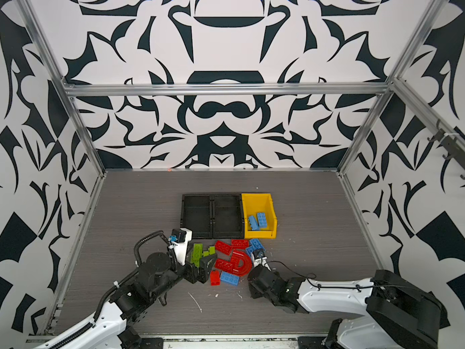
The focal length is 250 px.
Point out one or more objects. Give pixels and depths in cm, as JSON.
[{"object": "red lego brick", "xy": [220, 246], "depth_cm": 95.7}]
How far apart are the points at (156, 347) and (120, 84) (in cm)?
90.6
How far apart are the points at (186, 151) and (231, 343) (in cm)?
80.7
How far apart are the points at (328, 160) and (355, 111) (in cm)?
26.1
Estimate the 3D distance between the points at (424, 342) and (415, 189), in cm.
59.5
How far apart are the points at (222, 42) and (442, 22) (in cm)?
64.8
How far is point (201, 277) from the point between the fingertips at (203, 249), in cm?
10.2
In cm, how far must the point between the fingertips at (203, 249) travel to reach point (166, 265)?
19.9
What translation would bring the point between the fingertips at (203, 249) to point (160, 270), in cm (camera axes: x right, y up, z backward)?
-9.0, -0.6, 19.5
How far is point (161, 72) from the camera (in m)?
0.917
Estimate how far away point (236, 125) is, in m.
1.101
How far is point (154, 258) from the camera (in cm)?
58.8
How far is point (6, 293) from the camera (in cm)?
69.8
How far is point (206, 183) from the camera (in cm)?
124.3
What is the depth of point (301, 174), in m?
1.281
